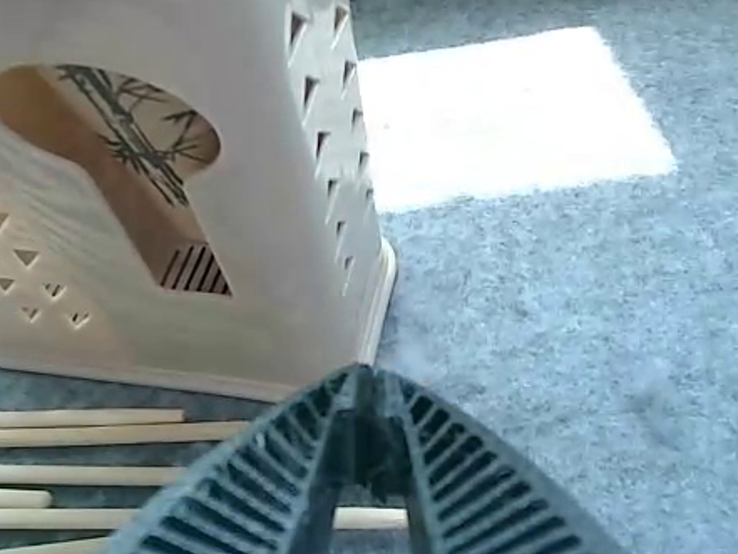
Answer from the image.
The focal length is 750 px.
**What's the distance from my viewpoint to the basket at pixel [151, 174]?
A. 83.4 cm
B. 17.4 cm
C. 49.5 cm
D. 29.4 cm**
B

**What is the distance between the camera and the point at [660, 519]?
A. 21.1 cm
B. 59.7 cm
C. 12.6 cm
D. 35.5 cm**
A

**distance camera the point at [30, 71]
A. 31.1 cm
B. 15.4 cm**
B

